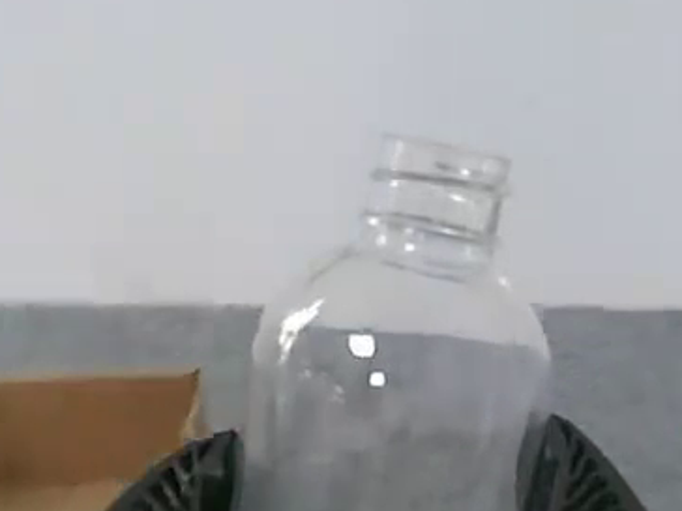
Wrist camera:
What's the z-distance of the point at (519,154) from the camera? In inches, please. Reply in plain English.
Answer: From the viewpoint of this photo, the point at (519,154) is 17.8in away.
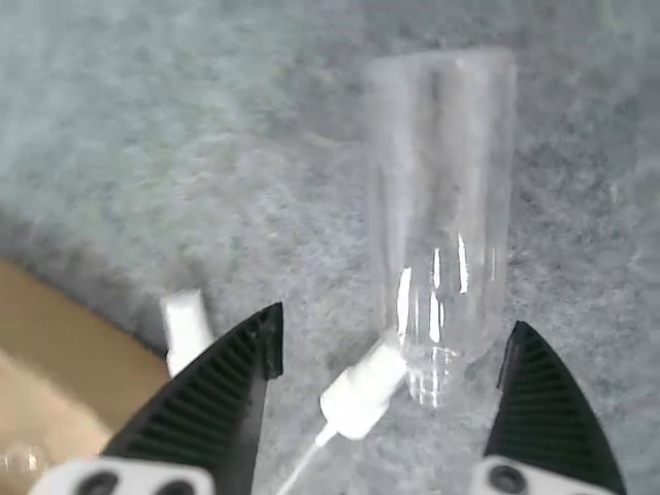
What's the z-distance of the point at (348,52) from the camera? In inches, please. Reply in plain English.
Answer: From the viewpoint of this photo, the point at (348,52) is 7.0in away.
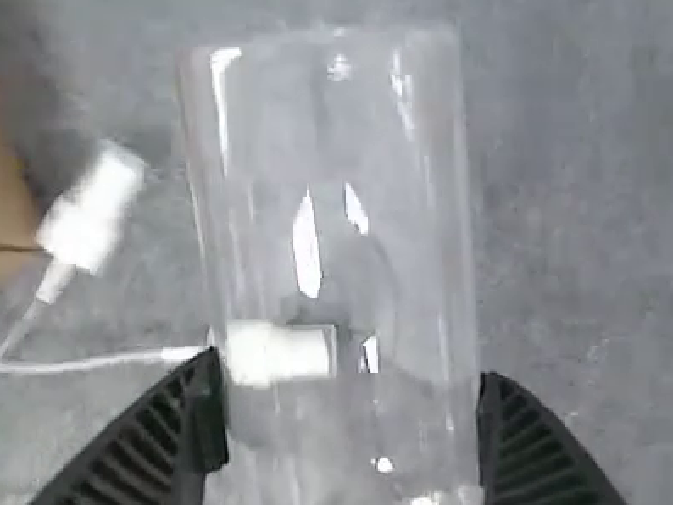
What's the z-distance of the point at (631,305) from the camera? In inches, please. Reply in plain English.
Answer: From the viewpoint of this photo, the point at (631,305) is 10.1in away.
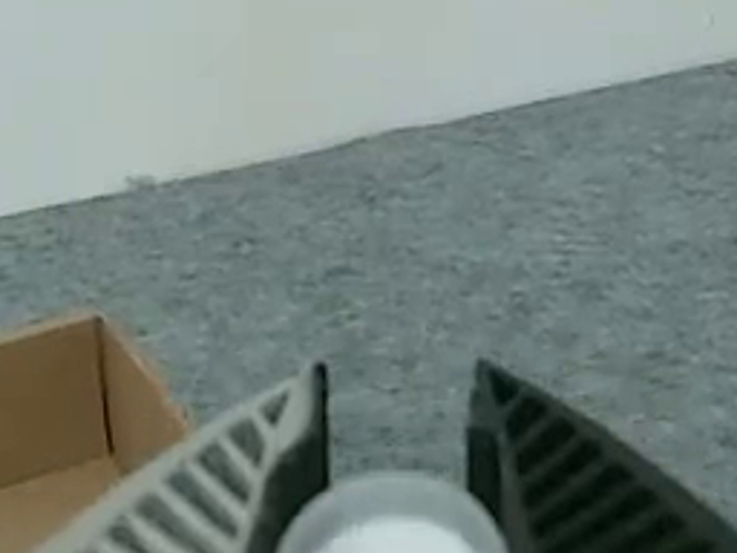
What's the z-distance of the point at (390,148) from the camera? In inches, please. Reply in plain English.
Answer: From the viewpoint of this photo, the point at (390,148) is 24.3in away.
